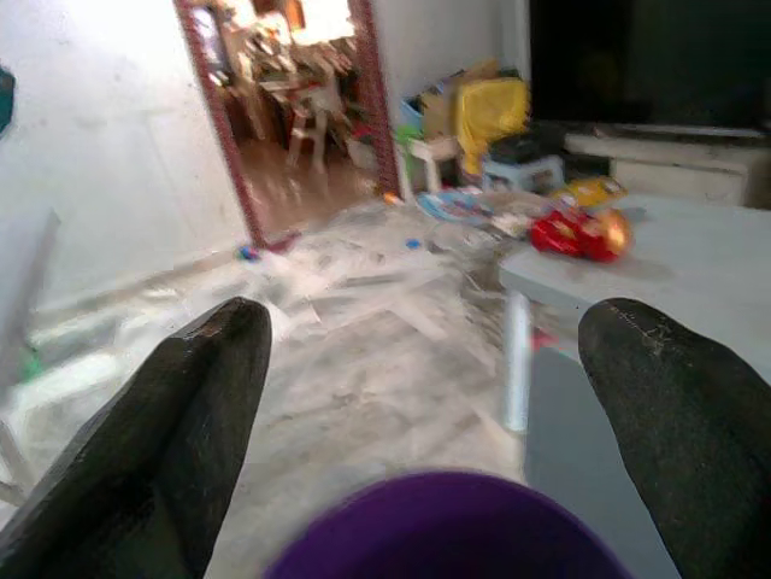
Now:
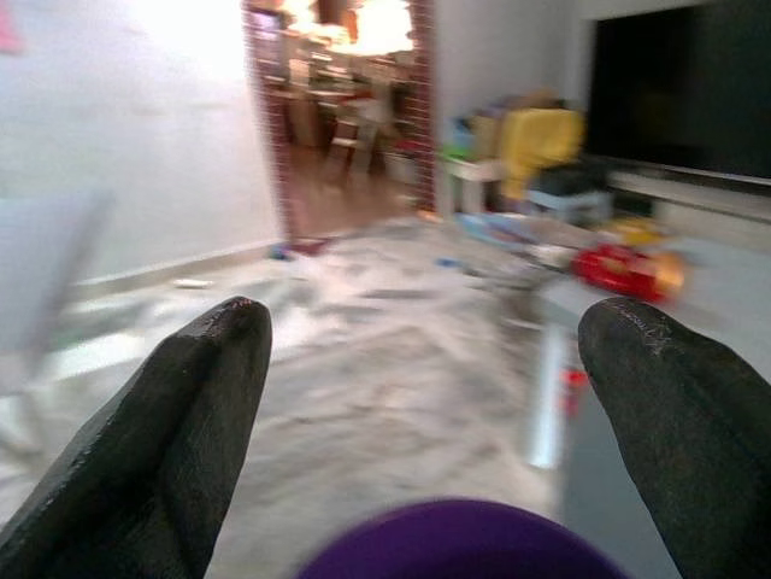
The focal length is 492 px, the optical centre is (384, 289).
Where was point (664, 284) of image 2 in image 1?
[613, 242]
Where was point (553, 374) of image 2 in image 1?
[520, 341]
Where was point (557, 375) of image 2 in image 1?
[523, 341]
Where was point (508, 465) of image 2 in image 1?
[489, 433]
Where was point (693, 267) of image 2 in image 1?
[641, 223]
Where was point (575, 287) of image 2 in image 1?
[534, 255]
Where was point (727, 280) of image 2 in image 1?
[672, 232]
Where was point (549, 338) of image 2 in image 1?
[514, 307]
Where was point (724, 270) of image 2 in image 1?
[669, 223]
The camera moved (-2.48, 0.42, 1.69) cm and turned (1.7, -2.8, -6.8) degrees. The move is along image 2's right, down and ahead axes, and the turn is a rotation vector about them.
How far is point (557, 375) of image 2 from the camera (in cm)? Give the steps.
Match in image 1: (523, 341)
Lens distortion: small
Corrected for the turn = (523, 341) rotated by (-1.7, 2.8, 6.8) degrees = (542, 375)
Shift in x = 542 − 557 = -15 px
Pixels from centre = 542 − 384 = 158 px
Depth = (focal length × move right − pixels from centre × move ahead) ÷ shift = (492 × (-2.48) − 158 × 1.69) ÷ (-15) = (-1220.16 − 267.02) ÷ (-15) = -1487.18 ÷ (-15) = 99.1 cm
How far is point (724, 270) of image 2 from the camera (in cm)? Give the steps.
Match in image 1: (669, 223)
Lens distortion: small
Corrected for the turn = (669, 223) rotated by (-1.7, 2.8, 6.8) degrees = (706, 273)
Shift in x = 706 − 724 = -18 px
Pixels from centre = 706 − 384 = 322 px
Depth = (focal length × move right − pixels from centre × move ahead) ÷ shift = (492 × (-2.48) − 322 × 1.69) ÷ (-18) = (-1220.16 − 544.18) ÷ (-18) = -1764.34 ÷ (-18) = 98.0 cm
